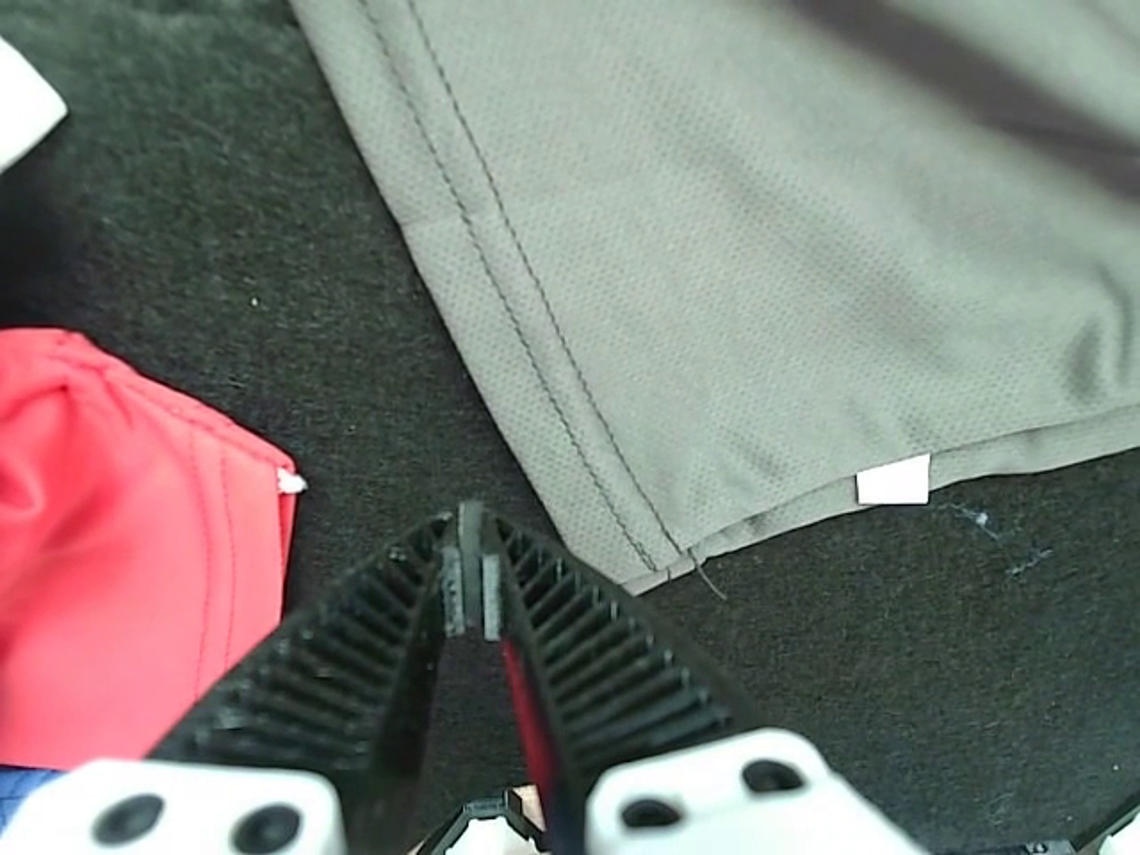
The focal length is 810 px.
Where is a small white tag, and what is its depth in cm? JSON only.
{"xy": [893, 481], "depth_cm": 17.3}
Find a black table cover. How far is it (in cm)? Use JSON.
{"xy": [214, 269], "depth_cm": 14.4}
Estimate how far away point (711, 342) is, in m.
0.16
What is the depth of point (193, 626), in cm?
18.0
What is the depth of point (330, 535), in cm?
17.5
